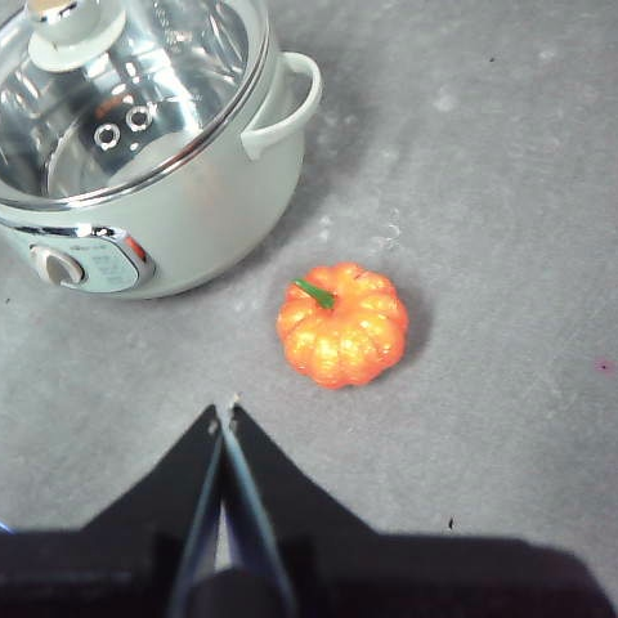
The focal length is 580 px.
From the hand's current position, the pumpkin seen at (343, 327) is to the right.
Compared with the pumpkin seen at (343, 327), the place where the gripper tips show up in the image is lower.
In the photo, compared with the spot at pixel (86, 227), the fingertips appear lower.
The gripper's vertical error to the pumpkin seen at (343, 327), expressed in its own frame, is 0.071 m down.
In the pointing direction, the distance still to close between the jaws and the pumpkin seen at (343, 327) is 0.218 m.
